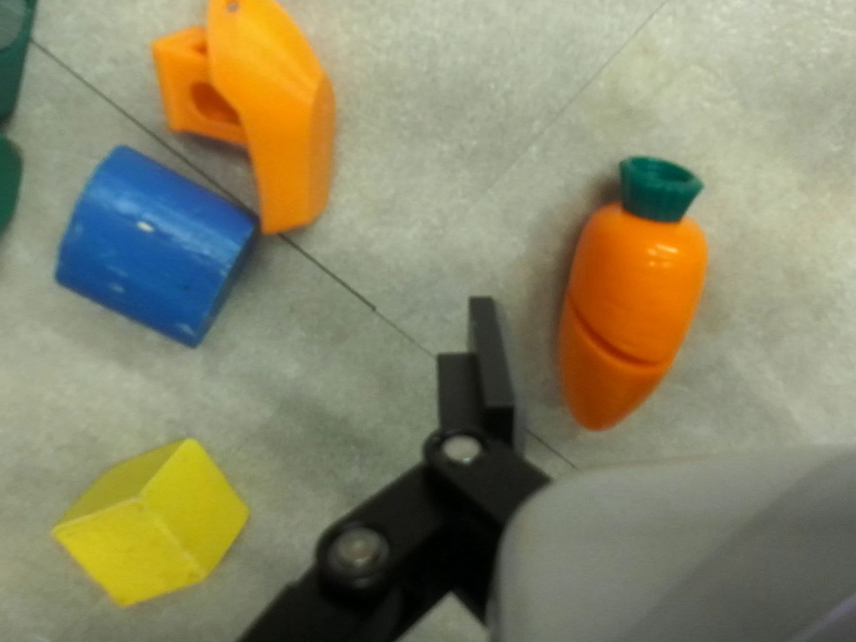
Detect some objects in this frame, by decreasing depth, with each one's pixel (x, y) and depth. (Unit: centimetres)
yellow cube: [158, 522]; 21.7 cm
blue block: [143, 241]; 17.0 cm
orange toy carrot: [636, 280]; 16.8 cm

